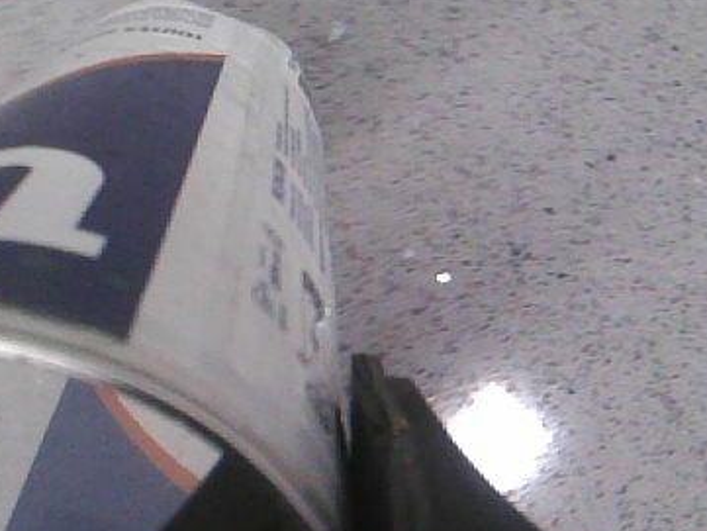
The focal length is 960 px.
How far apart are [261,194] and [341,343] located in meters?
0.177

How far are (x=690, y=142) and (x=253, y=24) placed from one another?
0.149 meters

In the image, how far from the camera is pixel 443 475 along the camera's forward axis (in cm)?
9.4

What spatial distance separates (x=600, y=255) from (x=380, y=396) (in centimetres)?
21.2

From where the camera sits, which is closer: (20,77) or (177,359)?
(177,359)

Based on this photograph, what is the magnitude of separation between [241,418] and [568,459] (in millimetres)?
230

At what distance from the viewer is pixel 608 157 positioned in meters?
0.316

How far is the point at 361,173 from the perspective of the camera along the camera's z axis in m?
0.312

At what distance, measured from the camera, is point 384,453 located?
100 millimetres

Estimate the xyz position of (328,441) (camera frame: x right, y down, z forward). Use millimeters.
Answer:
(-3, 20, 109)

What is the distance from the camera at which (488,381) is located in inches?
12.02

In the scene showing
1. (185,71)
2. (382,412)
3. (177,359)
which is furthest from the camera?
(185,71)

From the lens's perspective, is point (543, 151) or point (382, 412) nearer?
point (382, 412)

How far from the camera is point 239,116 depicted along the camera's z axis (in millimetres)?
152

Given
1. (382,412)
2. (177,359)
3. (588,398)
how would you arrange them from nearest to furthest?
1. (177,359)
2. (382,412)
3. (588,398)

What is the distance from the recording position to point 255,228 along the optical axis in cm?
12.2

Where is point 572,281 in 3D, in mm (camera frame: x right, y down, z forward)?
(70, 5, 310)

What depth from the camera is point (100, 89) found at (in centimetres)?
14.1

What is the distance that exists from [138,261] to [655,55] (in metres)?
0.264

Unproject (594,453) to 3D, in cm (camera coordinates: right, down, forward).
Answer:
(7.5, 5.8, 30.4)

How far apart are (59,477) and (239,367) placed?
0.231 ft

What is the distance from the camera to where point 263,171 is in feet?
0.458
